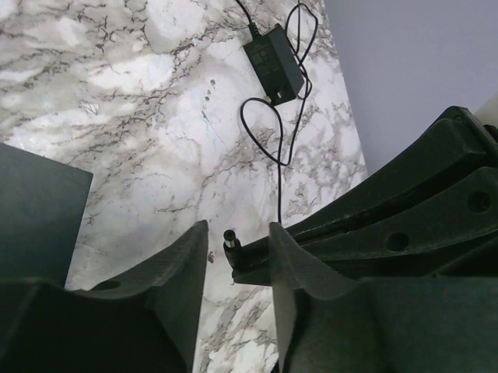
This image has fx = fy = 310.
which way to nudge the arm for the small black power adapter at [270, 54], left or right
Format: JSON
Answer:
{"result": "right"}
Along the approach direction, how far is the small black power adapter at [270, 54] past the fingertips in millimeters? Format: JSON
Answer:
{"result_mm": 230}
